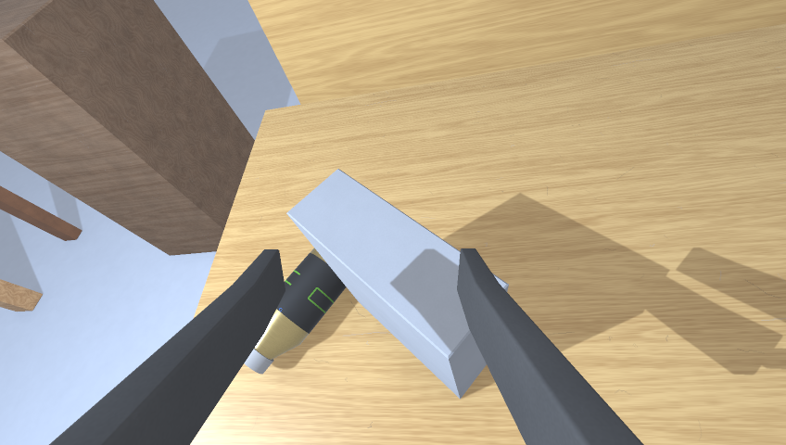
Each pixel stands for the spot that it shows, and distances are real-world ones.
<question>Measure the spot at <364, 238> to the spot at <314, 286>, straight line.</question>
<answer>13.8 centimetres.</answer>
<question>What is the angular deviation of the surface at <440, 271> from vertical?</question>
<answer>90°.</answer>
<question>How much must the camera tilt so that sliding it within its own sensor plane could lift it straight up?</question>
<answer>55°.</answer>
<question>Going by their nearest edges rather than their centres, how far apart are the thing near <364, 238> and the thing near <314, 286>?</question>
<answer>1.1 centimetres.</answer>
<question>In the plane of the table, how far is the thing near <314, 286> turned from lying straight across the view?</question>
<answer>53°.</answer>
